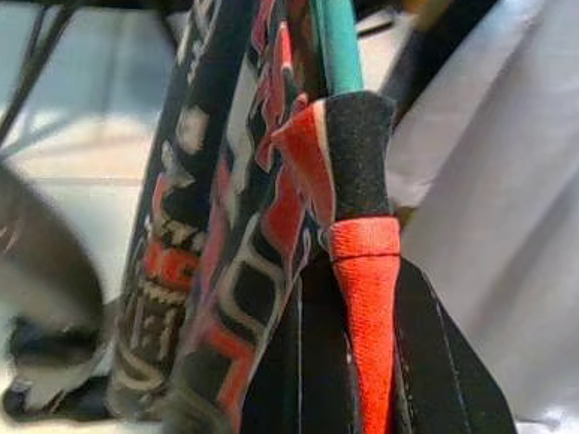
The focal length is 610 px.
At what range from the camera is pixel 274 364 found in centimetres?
7.4

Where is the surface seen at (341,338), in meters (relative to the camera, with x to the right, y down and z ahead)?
(0.007, 0.015, 0.076)

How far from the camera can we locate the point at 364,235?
0.250 ft

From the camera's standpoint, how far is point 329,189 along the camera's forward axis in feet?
0.261

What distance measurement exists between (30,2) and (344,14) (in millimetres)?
886

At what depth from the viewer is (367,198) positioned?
0.255 feet

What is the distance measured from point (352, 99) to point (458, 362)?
0.121 feet

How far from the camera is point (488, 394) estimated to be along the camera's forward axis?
0.071m

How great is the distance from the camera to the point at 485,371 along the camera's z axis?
7.4 cm

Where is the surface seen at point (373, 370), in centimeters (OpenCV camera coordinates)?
(1.0, 1.8, 7.2)

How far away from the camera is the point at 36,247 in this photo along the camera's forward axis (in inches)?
18.34

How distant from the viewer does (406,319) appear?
0.077 metres

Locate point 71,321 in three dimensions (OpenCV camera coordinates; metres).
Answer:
(-0.197, 0.094, 0.552)

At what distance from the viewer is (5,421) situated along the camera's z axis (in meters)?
0.860
